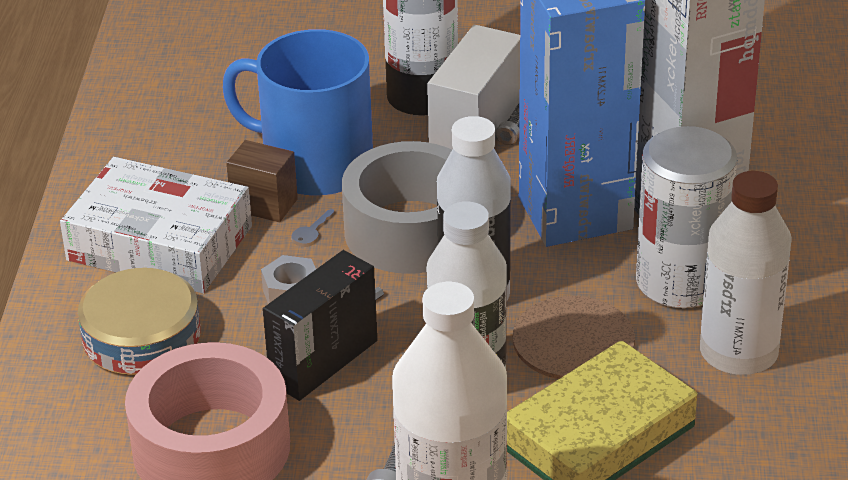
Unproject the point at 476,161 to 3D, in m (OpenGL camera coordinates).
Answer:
(0.036, 0.054, -1.466)

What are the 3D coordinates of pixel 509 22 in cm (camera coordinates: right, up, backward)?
(7.5, 19.0, -184.1)

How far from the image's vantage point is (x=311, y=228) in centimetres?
161.6

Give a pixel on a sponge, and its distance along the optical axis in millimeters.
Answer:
(601, 418), 1405 millimeters

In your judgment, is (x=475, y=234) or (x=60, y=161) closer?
(x=475, y=234)

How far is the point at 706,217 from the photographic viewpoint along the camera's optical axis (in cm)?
148.3

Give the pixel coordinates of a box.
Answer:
(579, 115)

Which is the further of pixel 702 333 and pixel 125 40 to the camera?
pixel 125 40

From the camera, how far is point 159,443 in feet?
4.501

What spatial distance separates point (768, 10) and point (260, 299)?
22.35 inches

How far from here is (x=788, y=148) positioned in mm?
1689

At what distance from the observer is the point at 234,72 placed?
1657mm

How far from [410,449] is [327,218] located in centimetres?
38.5

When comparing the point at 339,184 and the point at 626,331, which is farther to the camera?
the point at 339,184

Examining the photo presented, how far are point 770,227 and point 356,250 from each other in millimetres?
332

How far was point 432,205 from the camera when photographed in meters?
1.641

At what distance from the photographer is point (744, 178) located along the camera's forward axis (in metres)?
1.417

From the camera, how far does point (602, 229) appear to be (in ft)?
5.257

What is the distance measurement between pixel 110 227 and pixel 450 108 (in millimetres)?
286
